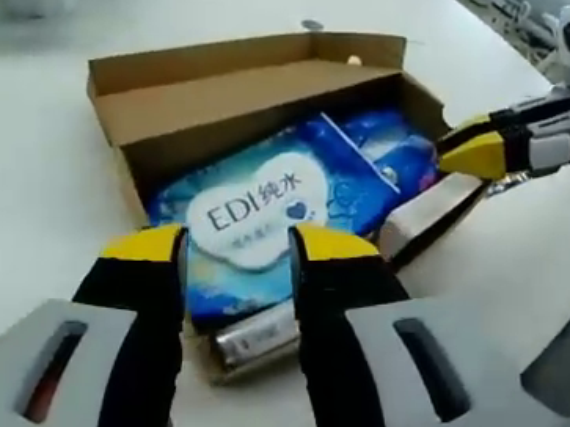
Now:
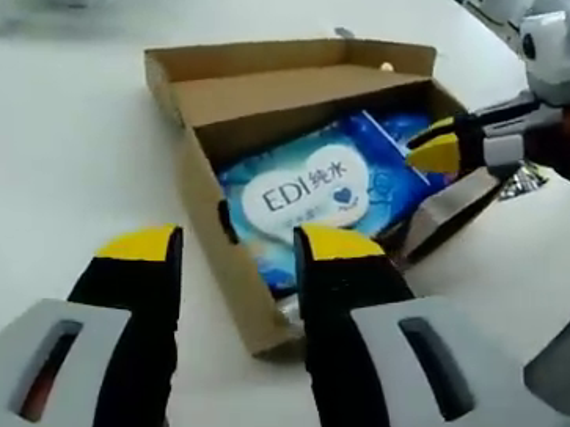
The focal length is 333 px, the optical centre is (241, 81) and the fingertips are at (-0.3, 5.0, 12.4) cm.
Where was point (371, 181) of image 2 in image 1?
[331, 192]
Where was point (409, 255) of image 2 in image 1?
[389, 263]
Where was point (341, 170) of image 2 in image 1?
[295, 181]
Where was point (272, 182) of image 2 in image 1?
[218, 199]
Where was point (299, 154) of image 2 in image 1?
[249, 165]
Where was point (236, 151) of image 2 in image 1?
[175, 167]
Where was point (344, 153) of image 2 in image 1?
[300, 161]
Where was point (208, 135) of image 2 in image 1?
[140, 153]
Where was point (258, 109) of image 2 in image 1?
[196, 119]
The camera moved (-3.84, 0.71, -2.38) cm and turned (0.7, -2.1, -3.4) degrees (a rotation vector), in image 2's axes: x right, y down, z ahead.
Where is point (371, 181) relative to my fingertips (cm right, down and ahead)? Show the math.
In image 1: (331, 192)
Lens distortion: too large to triangulate
Depth by eye ≈ 26.0 cm
Right of the camera ≈ 11.1 cm
Down from the camera ≈ 8.6 cm
Offset = (right, down, depth) − fingertips = (11.1, 8.6, 26.0) − (-0.3, 5.0, 12.4) = (11.4, 3.6, 13.6) cm
Would closing now pinch that exact spot? no
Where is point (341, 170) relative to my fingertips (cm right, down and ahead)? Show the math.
In image 1: (295, 181)
Lens distortion: too large to triangulate
Depth by eye ≈ 26.4 cm
Right of the camera ≈ 8.4 cm
Down from the camera ≈ 7.5 cm
Offset = (right, down, depth) − fingertips = (8.4, 7.5, 26.4) − (-0.3, 5.0, 12.4) = (8.7, 2.5, 14.0) cm
Would closing now pinch that exact spot? no
